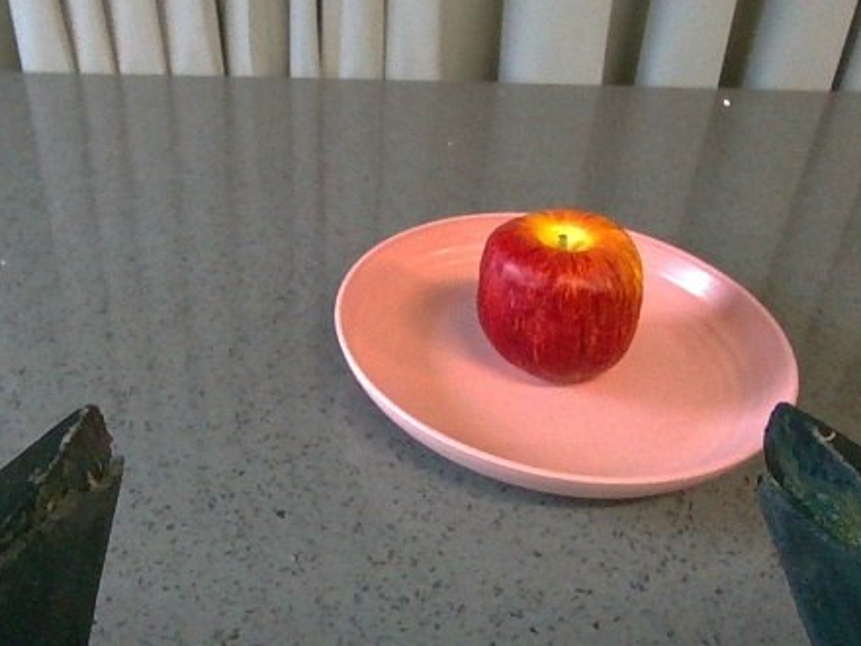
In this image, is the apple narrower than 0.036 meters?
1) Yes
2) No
2
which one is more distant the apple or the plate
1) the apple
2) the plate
2
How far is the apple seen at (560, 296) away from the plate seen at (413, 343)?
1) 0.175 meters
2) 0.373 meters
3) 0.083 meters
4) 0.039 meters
3
